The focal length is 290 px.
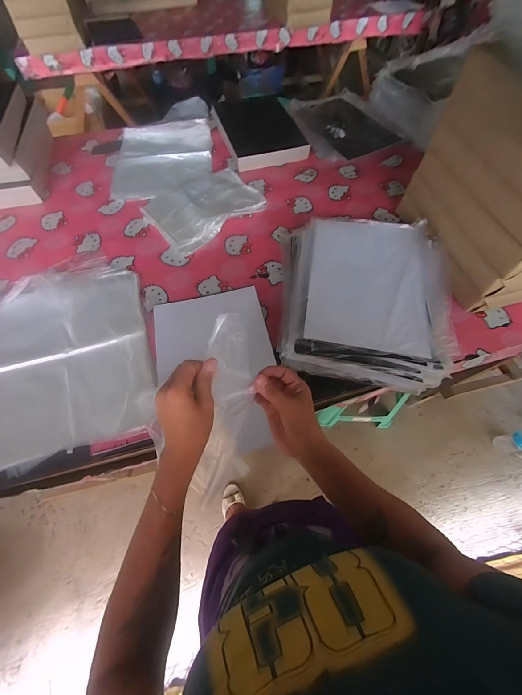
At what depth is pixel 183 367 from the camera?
14.70 inches

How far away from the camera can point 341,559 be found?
28.2 centimetres

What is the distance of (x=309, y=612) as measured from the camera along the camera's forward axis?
0.234m

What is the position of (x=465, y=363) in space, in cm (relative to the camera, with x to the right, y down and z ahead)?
(49.4, 3.9, 69.9)

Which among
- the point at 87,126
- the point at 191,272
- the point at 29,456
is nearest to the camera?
the point at 29,456

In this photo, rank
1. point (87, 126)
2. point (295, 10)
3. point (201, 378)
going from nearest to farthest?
point (201, 378) → point (295, 10) → point (87, 126)

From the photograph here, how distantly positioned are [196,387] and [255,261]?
1.722 feet

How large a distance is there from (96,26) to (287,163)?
74.45 inches

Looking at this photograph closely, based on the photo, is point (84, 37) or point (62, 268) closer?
point (62, 268)

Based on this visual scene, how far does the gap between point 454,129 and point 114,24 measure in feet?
7.721

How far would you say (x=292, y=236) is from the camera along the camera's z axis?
0.805m

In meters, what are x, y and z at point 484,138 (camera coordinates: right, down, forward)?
(0.453, -0.425, 0.586)

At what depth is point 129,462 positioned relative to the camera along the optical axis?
574 millimetres

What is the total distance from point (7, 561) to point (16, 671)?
37.9 centimetres

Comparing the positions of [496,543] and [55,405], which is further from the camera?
[496,543]

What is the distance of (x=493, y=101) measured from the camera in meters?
0.545

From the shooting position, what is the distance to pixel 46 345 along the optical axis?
0.674m

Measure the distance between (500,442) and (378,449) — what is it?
0.686 meters

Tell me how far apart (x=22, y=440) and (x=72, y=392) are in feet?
0.391

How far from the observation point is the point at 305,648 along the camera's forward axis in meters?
0.208

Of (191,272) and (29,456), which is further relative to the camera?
(191,272)

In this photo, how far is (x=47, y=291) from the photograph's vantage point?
0.733 metres

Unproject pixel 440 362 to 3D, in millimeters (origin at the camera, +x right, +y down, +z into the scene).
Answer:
(361, 30, 581)
